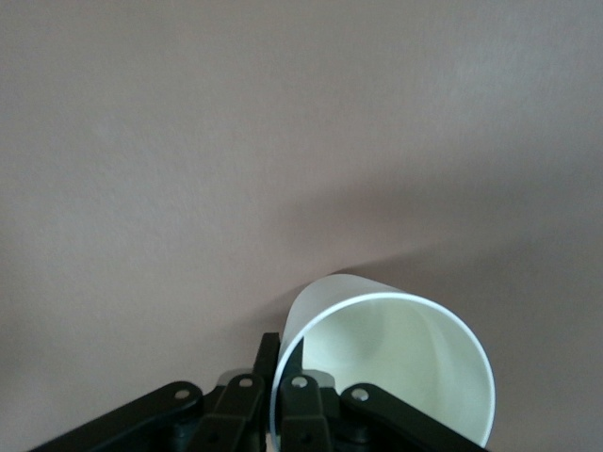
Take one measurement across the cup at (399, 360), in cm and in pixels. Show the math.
Real span: about 7.4 cm
Endpoints: (278, 363), (487, 358)
Span in the image = sqrt((487 - 278)^2 + (363 - 358)^2) = 209 px
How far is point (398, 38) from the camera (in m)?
0.199
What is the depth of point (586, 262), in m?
0.206
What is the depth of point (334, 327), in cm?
20.3
